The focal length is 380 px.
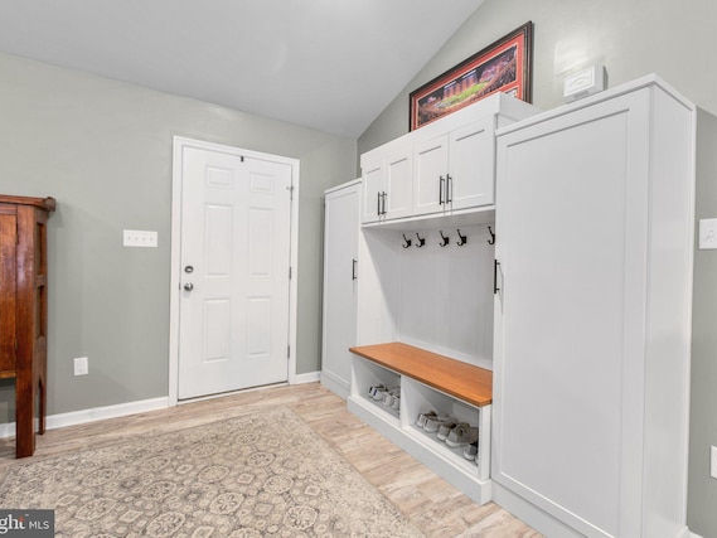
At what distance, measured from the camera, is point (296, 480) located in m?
1.99

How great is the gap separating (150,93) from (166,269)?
1.32m

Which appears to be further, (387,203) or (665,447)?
(387,203)

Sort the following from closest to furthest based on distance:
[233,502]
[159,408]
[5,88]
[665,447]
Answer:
1. [665,447]
2. [233,502]
3. [5,88]
4. [159,408]

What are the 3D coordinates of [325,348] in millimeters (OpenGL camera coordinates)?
(-299, -737, -3565)

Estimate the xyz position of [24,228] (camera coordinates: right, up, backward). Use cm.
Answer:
(-186, 23, -220)

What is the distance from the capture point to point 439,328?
2.76m

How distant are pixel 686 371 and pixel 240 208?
308 cm

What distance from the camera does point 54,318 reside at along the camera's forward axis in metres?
2.66

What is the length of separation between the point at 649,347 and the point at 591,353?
0.63ft

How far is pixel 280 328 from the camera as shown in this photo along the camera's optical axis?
352cm

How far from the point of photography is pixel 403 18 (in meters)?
2.62

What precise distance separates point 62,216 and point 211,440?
1811mm

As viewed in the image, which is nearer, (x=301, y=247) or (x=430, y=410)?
(x=430, y=410)

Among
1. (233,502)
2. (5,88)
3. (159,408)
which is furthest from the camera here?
(159,408)

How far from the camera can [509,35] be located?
2.30 meters

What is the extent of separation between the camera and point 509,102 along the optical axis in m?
1.95

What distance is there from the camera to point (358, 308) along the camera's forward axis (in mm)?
3025

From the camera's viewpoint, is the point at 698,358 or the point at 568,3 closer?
the point at 698,358

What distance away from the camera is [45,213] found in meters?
2.54

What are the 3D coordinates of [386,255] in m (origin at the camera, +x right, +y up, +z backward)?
(0.23, 0.11, -3.13)

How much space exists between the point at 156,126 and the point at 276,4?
1283 millimetres

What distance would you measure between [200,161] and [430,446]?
268 cm
